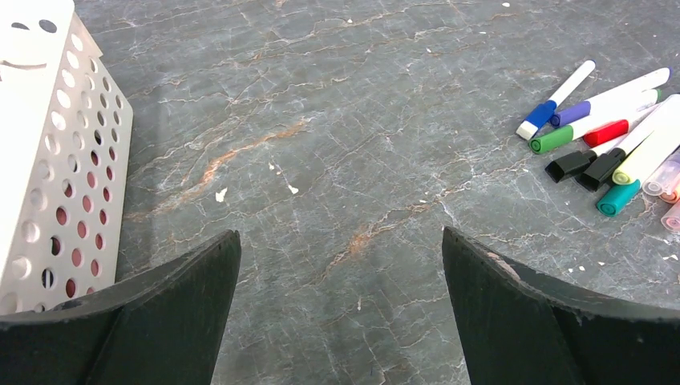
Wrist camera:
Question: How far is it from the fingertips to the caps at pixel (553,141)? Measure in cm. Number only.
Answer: 18.5

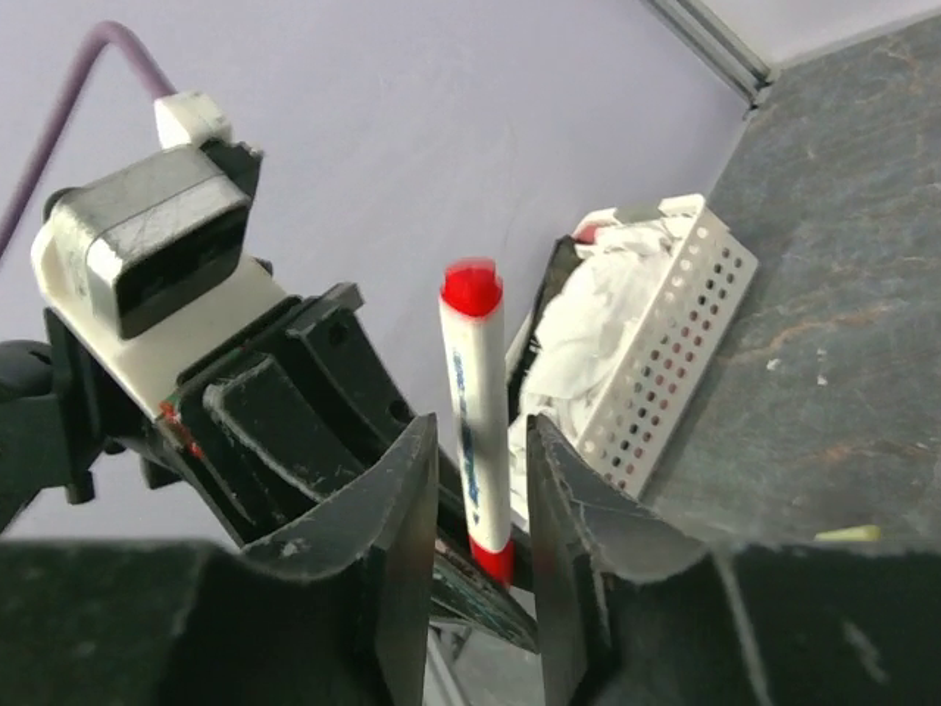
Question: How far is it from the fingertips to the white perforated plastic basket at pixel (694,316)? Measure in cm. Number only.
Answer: 40.5

